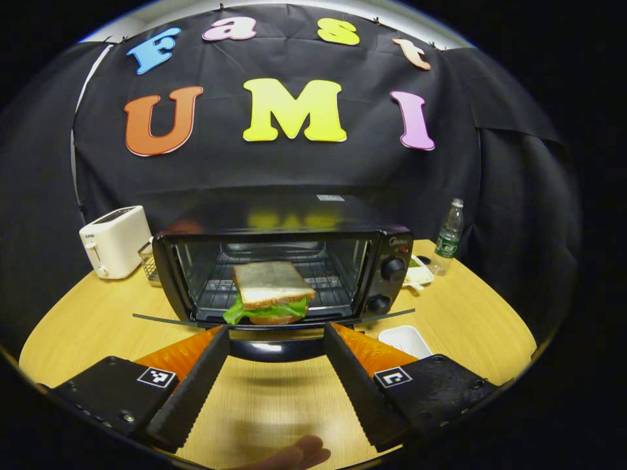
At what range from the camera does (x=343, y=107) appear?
0.552 meters

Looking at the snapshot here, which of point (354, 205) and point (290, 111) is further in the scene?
point (290, 111)

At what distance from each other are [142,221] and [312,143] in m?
0.570

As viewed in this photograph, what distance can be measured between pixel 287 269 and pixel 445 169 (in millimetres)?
787

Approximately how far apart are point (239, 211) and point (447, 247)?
457mm

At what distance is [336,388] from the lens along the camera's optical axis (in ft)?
0.642

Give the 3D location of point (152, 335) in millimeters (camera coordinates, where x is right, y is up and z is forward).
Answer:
(-250, -187, 222)

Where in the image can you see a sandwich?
(272, 292)

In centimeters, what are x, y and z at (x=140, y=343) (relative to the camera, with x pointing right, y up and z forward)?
(-26.2, -19.8, 19.7)

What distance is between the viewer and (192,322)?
0.253m

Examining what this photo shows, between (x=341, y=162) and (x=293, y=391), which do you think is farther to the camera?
(x=341, y=162)

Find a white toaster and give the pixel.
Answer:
(115,240)

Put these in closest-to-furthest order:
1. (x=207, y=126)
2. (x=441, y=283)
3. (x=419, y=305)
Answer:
(x=419, y=305)
(x=441, y=283)
(x=207, y=126)

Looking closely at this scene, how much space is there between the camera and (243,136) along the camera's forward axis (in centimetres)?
53.8

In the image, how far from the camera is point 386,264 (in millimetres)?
248

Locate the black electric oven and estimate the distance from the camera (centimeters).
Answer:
[282, 218], 26.1 centimeters

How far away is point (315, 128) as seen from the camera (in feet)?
1.877

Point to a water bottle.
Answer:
(447, 236)

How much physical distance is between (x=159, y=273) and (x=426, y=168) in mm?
857

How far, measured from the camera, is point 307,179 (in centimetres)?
62.3

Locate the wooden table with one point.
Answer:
[80, 326]

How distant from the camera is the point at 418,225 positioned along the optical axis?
2.507ft

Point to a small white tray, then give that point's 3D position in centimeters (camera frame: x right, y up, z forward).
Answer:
[406,339], at (14.8, -17.4, 25.5)
